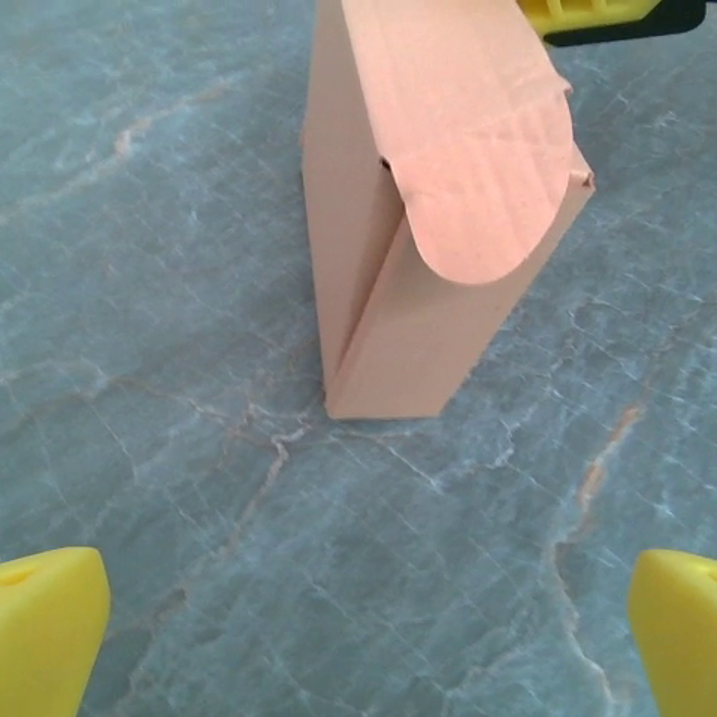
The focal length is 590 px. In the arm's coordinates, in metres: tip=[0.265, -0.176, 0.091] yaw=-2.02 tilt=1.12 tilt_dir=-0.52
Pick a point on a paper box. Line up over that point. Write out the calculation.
Paper box: pixel (448, 178)
Going straight down, the gripper lands at: (327, 674)
Offset right in the picture ≈ 0.014 m
Offset up in the picture ≈ 0.073 m
Picture right, in the arm's axes = (cos(yaw), sin(yaw)) = (cos(-2.02), sin(-2.02)) = (-0.434, -0.901)
Picture up, in the arm's axes = (-sin(yaw), cos(yaw)) = (0.901, -0.434)
Move = offset right × picture right + offset up × picture up = 0.014 × (-0.434, -0.901) + 0.073 × (0.901, -0.434) = (0.060, -0.044) m
Target = tip + move = (0.265, -0.176) + (0.060, -0.044) = (0.325, -0.220) m
Length of the move = √(0.060² + (-0.044)²) = 0.074 m
Lined up before moving (within 0.02 m)? 0.074 ≥ 0.02, so no
